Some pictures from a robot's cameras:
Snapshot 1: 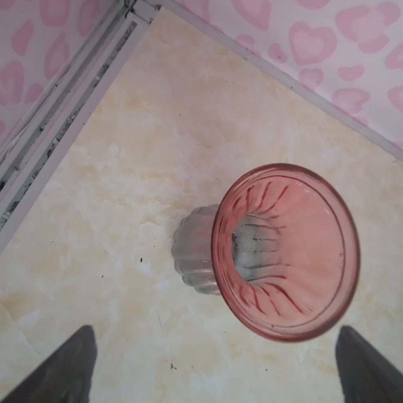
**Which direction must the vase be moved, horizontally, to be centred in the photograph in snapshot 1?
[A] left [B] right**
A

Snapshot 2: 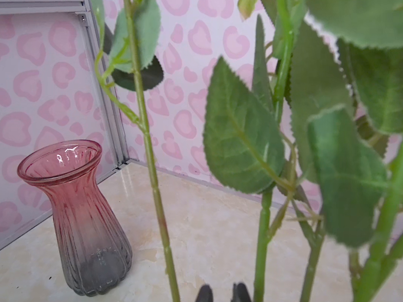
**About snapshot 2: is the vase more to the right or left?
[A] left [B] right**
A

